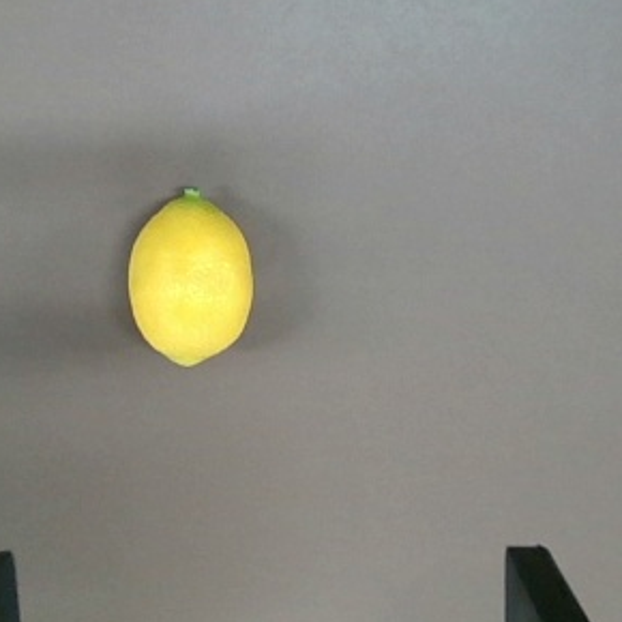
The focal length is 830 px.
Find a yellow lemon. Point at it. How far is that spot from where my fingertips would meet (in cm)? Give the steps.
Where the fingertips would meet: at (263, 560), depth ≈ 16.4 cm
Yellow lemon: at (189, 279), depth ≈ 41.7 cm
Forward = object depth - fingertip depth = 41.7 - 16.4 = 25.3 cm
Right of the fingertips ≈ -5.4 cm
Down from the fingertips ≈ -4.9 cm
Straight-line distance = sqrt(forward^2 + right^2 + down^2) = sqrt(25.3^2 + (-5.4)^2 + (-4.9)^2) = 26.3 cm
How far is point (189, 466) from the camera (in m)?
0.49
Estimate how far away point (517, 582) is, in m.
0.14
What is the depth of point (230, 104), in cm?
44.0
